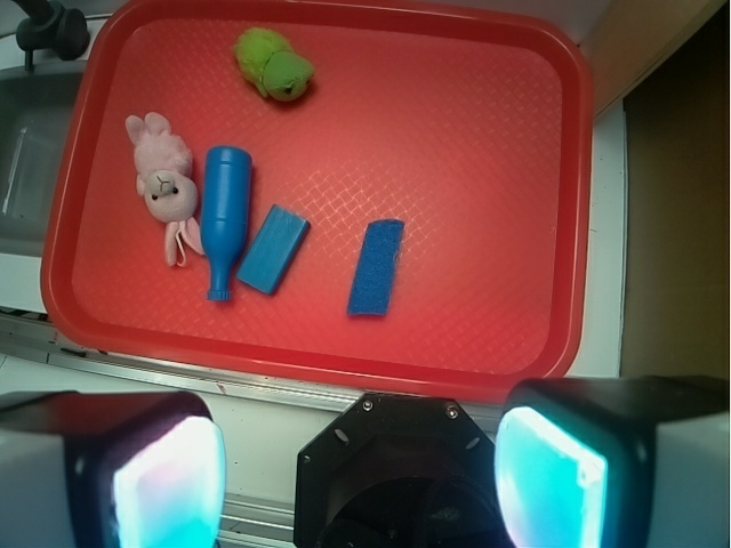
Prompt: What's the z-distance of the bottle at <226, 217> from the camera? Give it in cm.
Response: 27 centimeters

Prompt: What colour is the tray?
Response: Red

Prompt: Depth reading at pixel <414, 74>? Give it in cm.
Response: 30 centimeters

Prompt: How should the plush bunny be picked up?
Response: Gently, around its soft body

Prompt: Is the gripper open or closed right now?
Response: The gripper is open, with its two fingers held wide apart.

